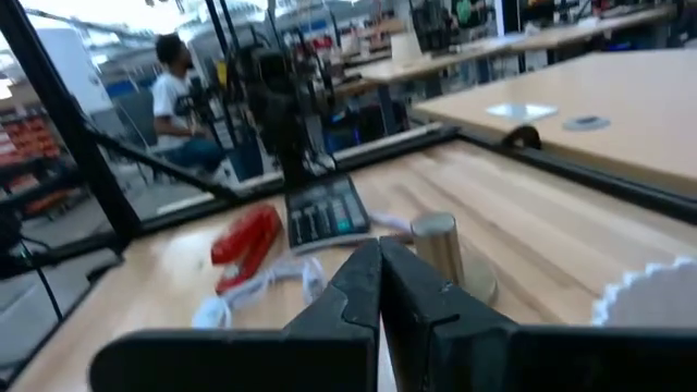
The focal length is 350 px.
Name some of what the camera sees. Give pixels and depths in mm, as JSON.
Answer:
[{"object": "person", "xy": [174, 98], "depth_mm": 2566}]

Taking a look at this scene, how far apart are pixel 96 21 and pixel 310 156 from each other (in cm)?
421.2

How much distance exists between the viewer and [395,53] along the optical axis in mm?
3177

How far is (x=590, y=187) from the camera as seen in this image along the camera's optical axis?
1.494ft

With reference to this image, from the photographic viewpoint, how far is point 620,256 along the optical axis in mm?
332

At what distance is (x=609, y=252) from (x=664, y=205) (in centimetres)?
9.6

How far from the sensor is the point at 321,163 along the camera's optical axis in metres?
0.77

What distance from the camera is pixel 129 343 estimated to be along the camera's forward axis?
3.4cm

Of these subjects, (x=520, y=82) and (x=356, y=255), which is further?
(x=520, y=82)

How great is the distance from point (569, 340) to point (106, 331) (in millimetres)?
538

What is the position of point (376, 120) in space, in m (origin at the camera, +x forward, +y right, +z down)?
(3.261, 0.257, -0.697)

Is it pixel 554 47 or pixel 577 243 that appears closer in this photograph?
pixel 577 243

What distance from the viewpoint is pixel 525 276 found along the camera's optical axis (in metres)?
0.34

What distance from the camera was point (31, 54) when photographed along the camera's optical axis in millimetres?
601

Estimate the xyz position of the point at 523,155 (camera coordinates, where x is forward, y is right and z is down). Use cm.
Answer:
(57.7, 28.6, -6.7)

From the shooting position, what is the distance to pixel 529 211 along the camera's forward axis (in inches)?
17.40

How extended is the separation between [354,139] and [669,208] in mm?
2658

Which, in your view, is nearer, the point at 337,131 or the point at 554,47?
the point at 554,47
